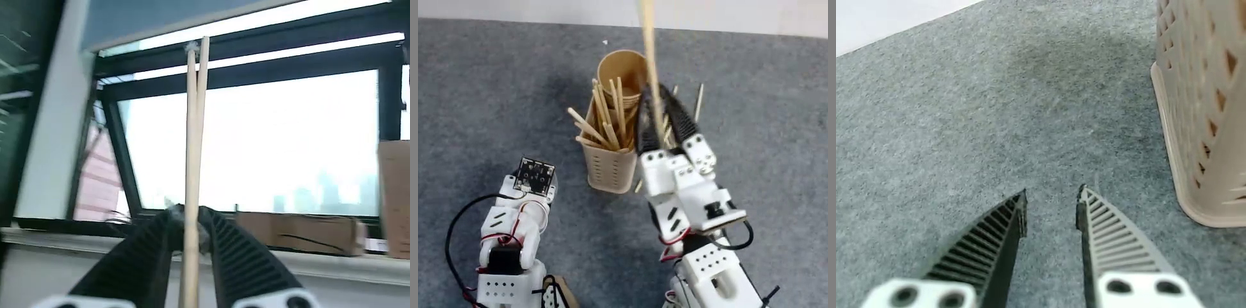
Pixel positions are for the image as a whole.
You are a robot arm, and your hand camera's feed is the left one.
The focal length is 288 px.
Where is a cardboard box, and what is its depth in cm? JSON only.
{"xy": [300, 231], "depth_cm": 44.6}
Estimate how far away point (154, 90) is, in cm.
89.7
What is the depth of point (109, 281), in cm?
8.2
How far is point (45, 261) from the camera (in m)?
0.618
